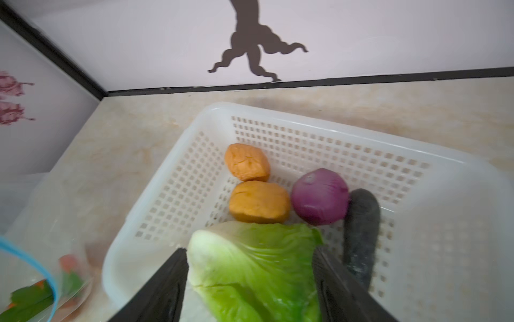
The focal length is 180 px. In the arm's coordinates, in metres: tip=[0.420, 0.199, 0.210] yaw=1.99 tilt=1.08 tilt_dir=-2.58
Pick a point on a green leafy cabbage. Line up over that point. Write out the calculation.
Green leafy cabbage: pixel (258, 278)
Going straight down, the gripper lands at: (274, 267)
Error right in the picture ~ -0.015 m
Error up in the picture ~ -0.007 m
Picture right, in the arm's axes = (cos(yaw), sin(yaw)) = (cos(1.99), sin(1.99)) = (-0.407, 0.913)
Picture up, in the arm's axes = (-sin(yaw), cos(yaw)) = (-0.913, -0.407)
Move = error right * picture right + error up * picture up = -0.015 * (-0.407, 0.913) + (-0.007) * (-0.913, -0.407) = (0.012, -0.011) m
New position = tip + move = (0.420, 0.199) + (0.012, -0.011) = (0.432, 0.188) m
Length of the move = sqrt(0.012**2 + (-0.011)**2) = 0.016 m
Lined up before the move (within 0.02 m)? 0.016 < 0.02, so yes
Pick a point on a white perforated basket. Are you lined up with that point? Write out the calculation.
White perforated basket: pixel (279, 120)
Going straight down, the gripper lands at: (274, 267)
Error right in the picture ~ 0.023 m
Error up in the picture ~ 0.159 m
Picture right, in the arm's axes = (cos(yaw), sin(yaw)) = (cos(1.99), sin(1.99)) = (-0.407, 0.913)
Picture up, in the arm's axes = (-sin(yaw), cos(yaw)) = (-0.913, -0.407)
Move = error right * picture right + error up * picture up = 0.023 * (-0.407, 0.913) + 0.159 * (-0.913, -0.407) = (-0.155, -0.044) m
New position = tip + move = (0.420, 0.199) + (-0.155, -0.044) = (0.265, 0.155) m
Length of the move = sqrt((-0.155)**2 + (-0.044)**2) = 0.161 m
Lined up (within 0.02 m)? 0.161 >= 0.02, so no
